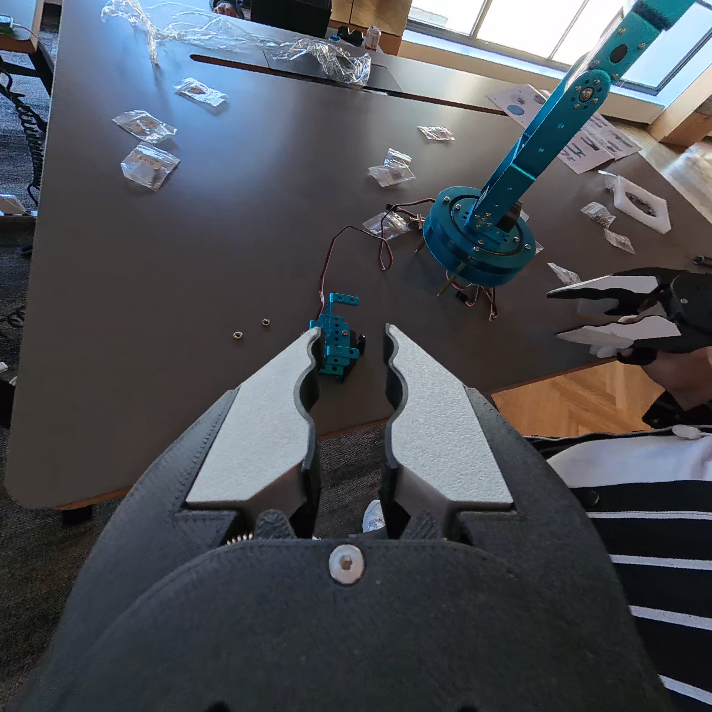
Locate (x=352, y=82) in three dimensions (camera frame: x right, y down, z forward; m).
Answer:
(-0.006, -0.492, 0.538)

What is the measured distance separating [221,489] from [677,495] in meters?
0.331

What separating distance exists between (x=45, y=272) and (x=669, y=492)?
1.757 feet

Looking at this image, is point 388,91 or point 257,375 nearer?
point 257,375

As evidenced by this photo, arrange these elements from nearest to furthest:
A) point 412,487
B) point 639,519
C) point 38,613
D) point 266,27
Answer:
1. point 412,487
2. point 639,519
3. point 266,27
4. point 38,613

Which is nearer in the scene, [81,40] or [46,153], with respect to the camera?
[46,153]

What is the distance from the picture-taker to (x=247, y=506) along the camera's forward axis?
6.3cm

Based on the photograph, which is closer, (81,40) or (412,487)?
(412,487)

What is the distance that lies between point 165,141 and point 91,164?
8.7 centimetres

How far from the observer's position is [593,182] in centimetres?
63.1

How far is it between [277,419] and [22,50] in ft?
5.483

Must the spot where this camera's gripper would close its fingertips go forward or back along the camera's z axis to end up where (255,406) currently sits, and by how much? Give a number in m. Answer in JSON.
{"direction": "back", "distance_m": 0.065}

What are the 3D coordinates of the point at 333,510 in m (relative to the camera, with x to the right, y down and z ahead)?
(-0.087, 0.606, 1.172)

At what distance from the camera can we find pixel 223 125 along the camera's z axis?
1.298 ft

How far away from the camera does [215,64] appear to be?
1.538ft

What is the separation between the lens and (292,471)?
70 mm

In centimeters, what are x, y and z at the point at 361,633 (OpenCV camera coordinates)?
(0.1, 4.0, 4.3)

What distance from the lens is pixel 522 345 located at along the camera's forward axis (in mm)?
359

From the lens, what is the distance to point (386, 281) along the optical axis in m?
0.348

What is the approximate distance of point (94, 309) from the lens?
0.246 meters

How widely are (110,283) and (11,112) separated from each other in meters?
2.521

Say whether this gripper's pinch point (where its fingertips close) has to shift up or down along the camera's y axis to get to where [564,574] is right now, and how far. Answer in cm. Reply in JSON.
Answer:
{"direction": "down", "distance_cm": 5.2}

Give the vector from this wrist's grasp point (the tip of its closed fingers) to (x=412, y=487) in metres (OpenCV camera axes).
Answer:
(0.013, 0.044, -0.085)

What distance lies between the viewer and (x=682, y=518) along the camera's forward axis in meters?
0.215

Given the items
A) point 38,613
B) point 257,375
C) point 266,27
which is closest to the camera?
point 257,375

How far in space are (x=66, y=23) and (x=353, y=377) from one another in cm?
61.8

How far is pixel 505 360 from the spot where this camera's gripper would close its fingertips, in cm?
25.5
